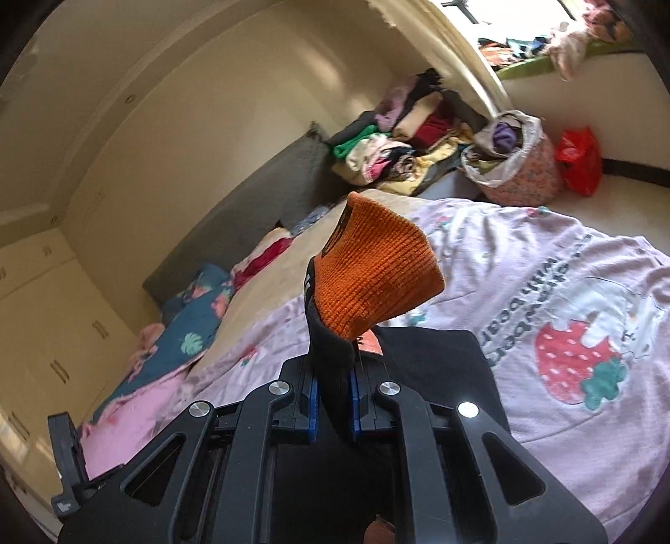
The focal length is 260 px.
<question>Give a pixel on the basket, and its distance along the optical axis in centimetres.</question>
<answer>(x=515, y=167), 90.9 centimetres</answer>
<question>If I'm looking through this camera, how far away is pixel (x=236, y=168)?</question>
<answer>~200.3 centimetres.</answer>
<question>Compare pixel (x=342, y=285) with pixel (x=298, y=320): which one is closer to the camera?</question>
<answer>Pixel (x=342, y=285).</answer>
